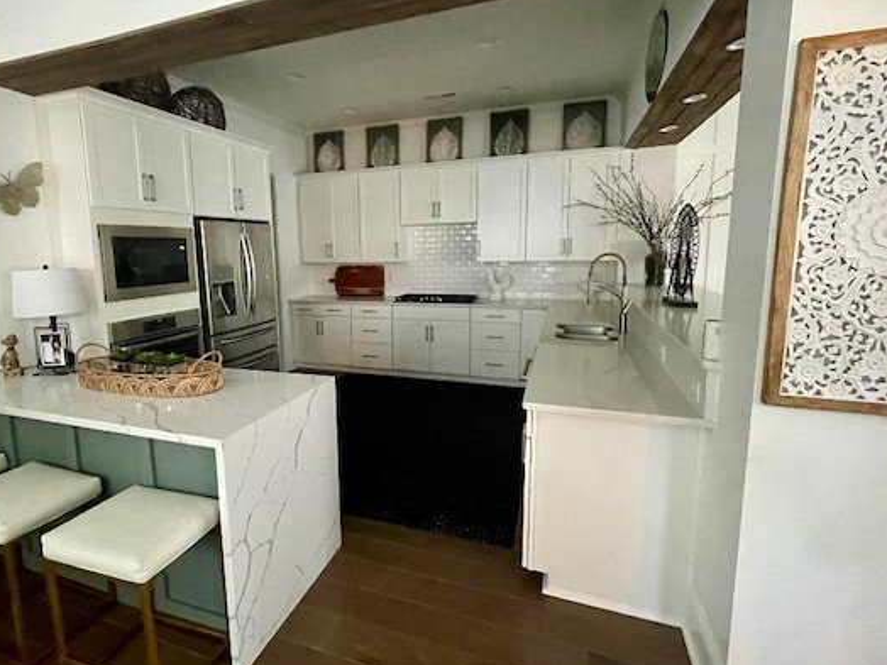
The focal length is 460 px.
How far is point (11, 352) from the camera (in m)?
2.219
